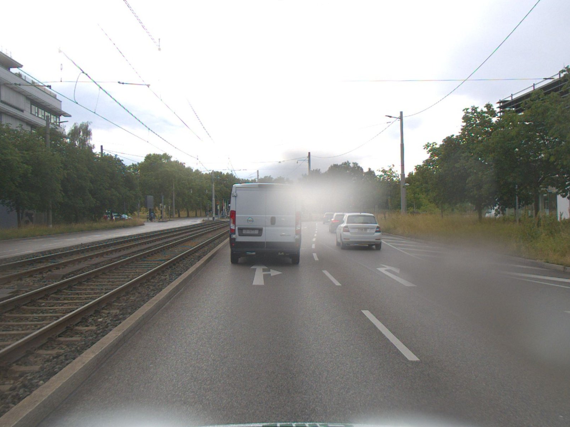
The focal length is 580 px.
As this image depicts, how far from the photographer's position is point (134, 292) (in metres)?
10.8

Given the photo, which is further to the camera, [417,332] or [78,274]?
[78,274]

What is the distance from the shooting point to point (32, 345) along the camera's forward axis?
6426 millimetres

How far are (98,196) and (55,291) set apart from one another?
61774mm

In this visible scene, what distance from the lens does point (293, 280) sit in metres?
12.6

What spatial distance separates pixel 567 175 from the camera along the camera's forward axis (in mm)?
23939

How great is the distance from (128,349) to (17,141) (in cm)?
5446

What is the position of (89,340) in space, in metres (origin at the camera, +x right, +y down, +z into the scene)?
(-2.16, 1.35, 6.37)

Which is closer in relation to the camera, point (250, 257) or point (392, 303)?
point (392, 303)

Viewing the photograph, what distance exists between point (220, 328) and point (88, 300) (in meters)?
3.79

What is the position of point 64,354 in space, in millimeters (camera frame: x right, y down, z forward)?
(-2352, 1433, 6115)

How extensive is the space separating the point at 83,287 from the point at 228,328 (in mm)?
5779

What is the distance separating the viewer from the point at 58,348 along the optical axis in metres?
6.54

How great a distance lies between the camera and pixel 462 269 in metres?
15.6

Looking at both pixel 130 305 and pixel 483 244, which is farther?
pixel 483 244

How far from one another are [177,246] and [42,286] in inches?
540

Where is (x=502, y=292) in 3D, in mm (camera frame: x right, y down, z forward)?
(4216, 1462, 11217)

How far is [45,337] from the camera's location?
685 cm

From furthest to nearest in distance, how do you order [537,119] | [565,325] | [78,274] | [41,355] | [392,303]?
[537,119], [78,274], [392,303], [565,325], [41,355]

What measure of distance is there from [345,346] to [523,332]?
8.36 feet

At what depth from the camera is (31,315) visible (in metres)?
8.71

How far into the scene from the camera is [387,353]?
6278 mm

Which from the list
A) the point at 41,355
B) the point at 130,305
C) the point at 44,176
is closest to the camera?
the point at 41,355
